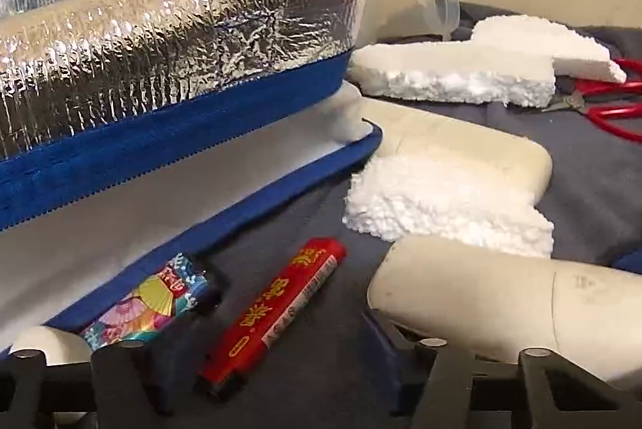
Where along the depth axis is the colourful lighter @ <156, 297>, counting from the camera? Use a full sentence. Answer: The colourful lighter @ <156, 297> has a depth from the camera of 17.7cm.
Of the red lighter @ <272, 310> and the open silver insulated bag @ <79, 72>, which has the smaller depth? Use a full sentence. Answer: Measured from the camera, the closer of the red lighter @ <272, 310> and the open silver insulated bag @ <79, 72> is the open silver insulated bag.
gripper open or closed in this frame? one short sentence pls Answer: The gripper is open.
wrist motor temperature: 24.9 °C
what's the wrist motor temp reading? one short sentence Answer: The wrist motor temperature reads 24.9 °C.
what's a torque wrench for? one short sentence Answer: A torque wrench tightens a fastener to a set torque.
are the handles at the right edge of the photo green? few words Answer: No, they're red.
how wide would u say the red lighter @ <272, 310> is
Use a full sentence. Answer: The red lighter @ <272, 310> has a width of 1.6cm.
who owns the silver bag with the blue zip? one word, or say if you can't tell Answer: Unknown
